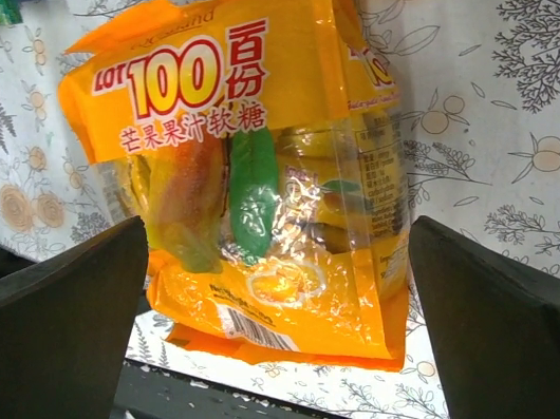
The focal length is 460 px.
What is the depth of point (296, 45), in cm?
15.4
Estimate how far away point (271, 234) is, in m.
0.17
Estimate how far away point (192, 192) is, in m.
0.18
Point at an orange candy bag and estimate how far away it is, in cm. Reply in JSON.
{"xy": [230, 97], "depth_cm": 16.7}
